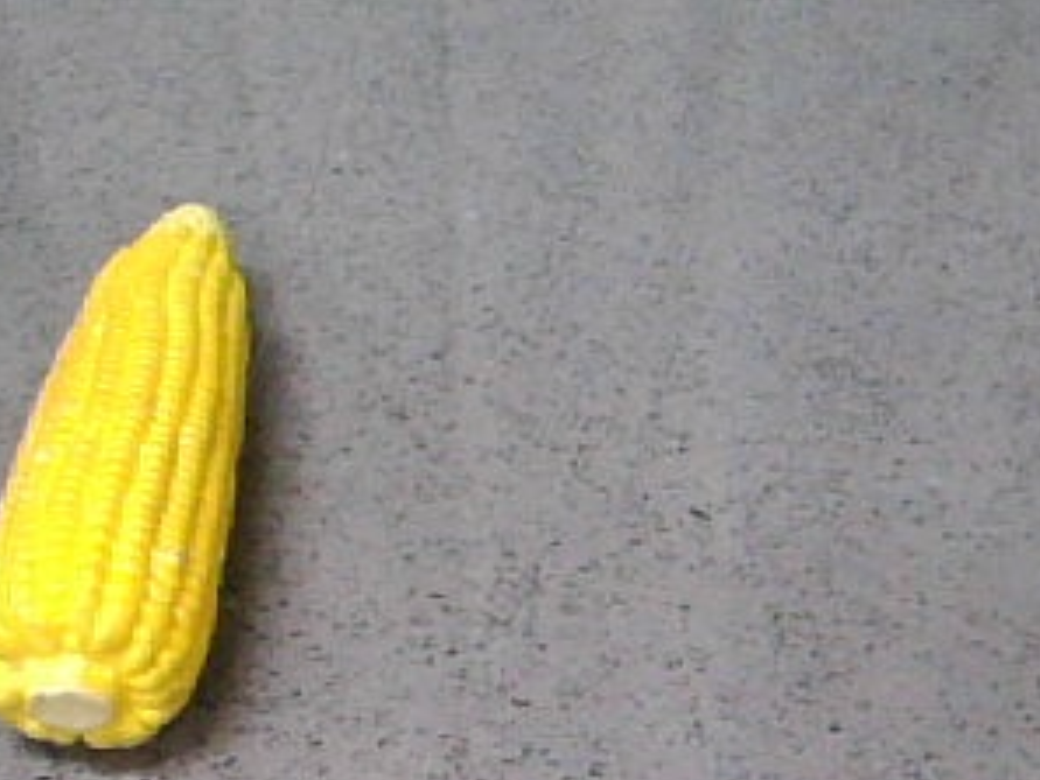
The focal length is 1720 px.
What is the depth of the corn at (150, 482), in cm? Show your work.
True size ≈ 4.7 cm
Edge pixels: (25, 441), (228, 508)
Apparent size = √((228 - 25)² + (508 - 441)²) = 214 px
Depth = focal length · true size / apparent size = 1720 · 4.7 / 214 = 37.8 cm
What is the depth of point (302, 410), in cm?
46.2
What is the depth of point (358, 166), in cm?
54.9
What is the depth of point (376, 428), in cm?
45.7
